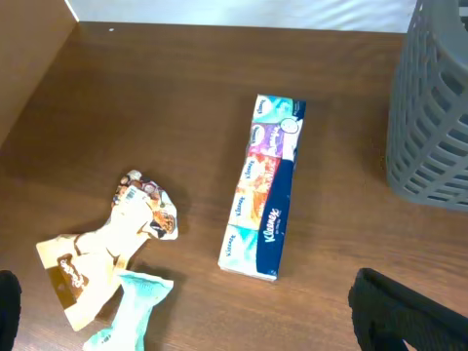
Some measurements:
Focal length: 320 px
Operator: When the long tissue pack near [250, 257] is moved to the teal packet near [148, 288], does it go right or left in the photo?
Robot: left
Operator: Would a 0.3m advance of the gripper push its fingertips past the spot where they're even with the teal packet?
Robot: yes
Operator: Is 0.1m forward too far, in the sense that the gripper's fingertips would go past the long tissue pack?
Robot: no
